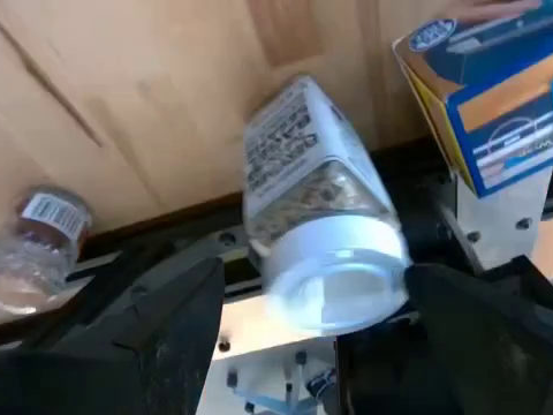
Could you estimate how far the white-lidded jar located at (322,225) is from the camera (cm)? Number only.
10.7
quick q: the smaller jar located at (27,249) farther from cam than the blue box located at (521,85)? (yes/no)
yes
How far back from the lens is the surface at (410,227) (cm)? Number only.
15.6
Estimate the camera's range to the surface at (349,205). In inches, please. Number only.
4.4
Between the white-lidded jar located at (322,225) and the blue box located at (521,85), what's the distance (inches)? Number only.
3.4
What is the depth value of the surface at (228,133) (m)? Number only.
0.193
